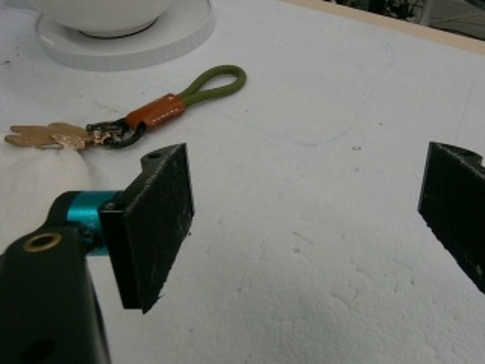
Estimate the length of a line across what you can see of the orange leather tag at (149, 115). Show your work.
True span ≈ 4.1 cm
Edges: (128, 126), (181, 100)
Span in pixels = √((181 − 128)² + (126 − 100)²) = 59 px
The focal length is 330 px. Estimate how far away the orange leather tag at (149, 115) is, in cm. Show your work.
Depth = focal length × true span ÷ span in pixels = 330 × 4.1 ÷ 59 = 22.9 cm
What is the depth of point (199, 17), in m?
0.32
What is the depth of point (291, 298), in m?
0.16
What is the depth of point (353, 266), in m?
0.17
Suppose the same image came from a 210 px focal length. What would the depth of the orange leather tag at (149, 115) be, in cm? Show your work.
Depth = focal length × true span ÷ span in pixels = 210 × 4.1 ÷ 59 = 14.6 cm
